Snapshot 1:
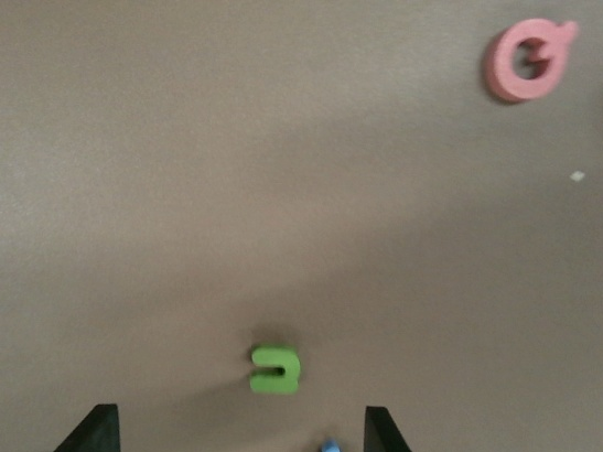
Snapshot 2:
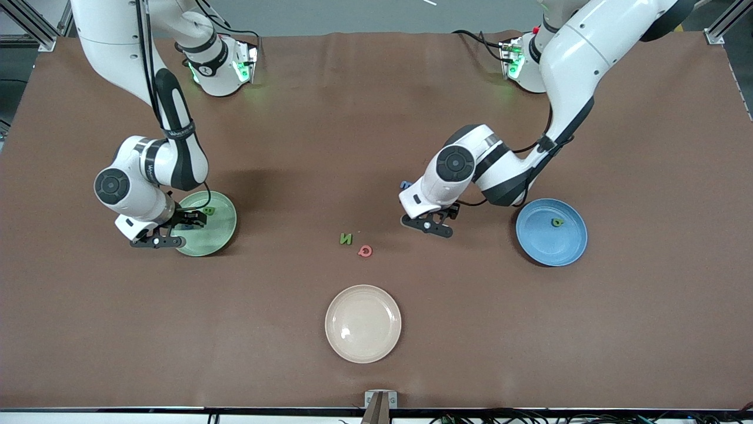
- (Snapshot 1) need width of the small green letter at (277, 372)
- About 24mm
